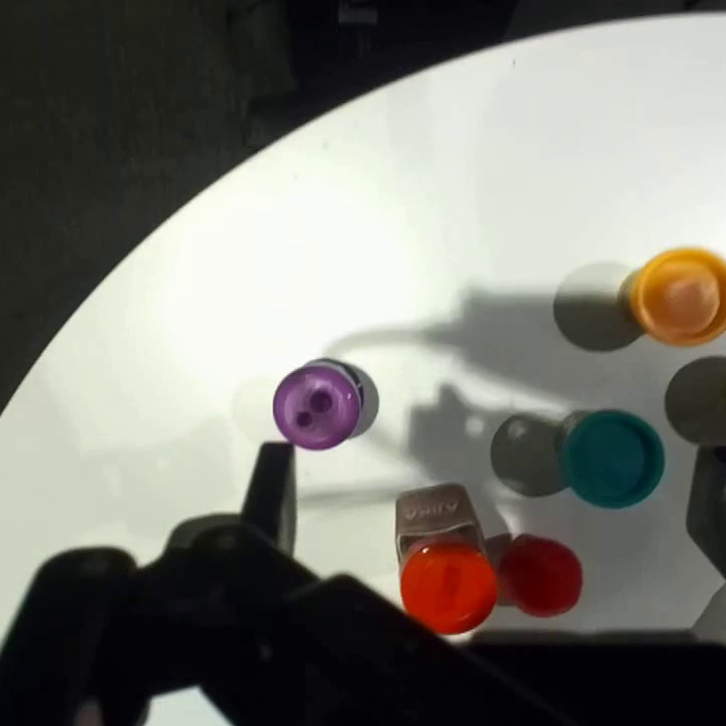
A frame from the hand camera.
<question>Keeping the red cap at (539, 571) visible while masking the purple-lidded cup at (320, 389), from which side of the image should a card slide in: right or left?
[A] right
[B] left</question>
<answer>B</answer>
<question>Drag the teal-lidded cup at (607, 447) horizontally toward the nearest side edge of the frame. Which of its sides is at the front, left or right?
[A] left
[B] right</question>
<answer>B</answer>
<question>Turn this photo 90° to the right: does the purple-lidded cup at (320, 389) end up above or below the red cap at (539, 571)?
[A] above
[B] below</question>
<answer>A</answer>
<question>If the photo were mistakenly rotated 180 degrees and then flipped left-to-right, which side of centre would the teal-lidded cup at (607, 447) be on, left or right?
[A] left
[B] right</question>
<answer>B</answer>
